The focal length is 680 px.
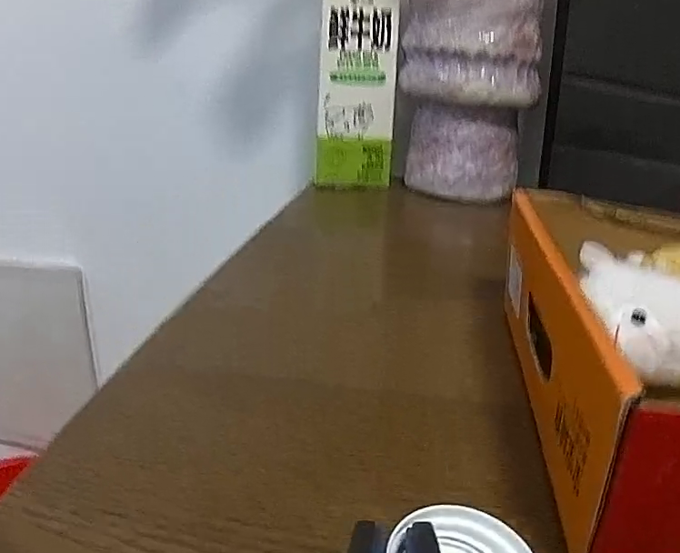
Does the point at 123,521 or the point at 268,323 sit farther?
the point at 268,323

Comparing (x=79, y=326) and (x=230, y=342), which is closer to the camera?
(x=230, y=342)

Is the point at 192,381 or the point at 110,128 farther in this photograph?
the point at 110,128

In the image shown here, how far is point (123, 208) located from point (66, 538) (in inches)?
27.01

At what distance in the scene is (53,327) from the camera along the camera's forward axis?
3.048 ft

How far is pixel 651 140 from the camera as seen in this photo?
0.567 meters

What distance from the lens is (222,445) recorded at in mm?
265

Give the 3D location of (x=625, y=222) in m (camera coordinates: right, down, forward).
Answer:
(0.162, -0.034, 0.366)

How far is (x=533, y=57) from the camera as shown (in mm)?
585

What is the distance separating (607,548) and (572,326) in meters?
0.077

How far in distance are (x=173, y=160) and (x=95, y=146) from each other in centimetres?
11.4

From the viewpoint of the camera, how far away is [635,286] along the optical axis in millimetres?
279

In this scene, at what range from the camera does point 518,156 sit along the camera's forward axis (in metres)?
0.645

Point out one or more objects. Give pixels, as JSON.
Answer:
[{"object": "round white plastic lid", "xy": [462, 552]}]

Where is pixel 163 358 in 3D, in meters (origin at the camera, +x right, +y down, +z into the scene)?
(-0.089, 0.039, 0.330)

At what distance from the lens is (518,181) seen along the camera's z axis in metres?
0.681

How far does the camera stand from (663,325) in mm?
267

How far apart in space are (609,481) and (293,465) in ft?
0.414
